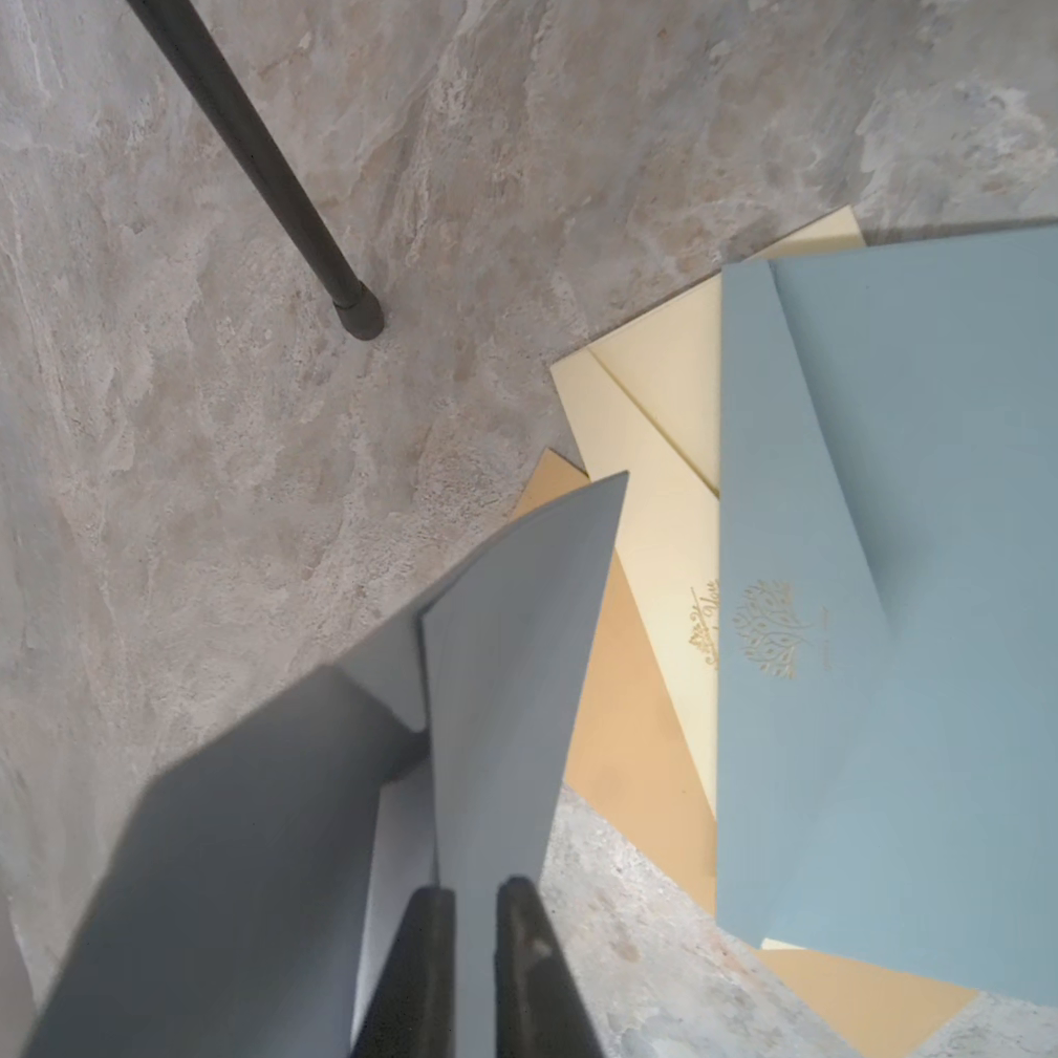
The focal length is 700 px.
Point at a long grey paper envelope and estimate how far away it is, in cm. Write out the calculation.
Pixel: (973, 349)
Edges: (959, 983), (967, 236)
Size in the image = √((967 − 959)² + (983 − 236)²) = 747 px
Real size ≈ 22.8 cm
Distance = focal length × real size / size in the image = 700 × 22.8 / 747 = 21.4 cm
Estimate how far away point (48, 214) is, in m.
0.437
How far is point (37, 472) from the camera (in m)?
0.486
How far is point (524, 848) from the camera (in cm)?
12.2
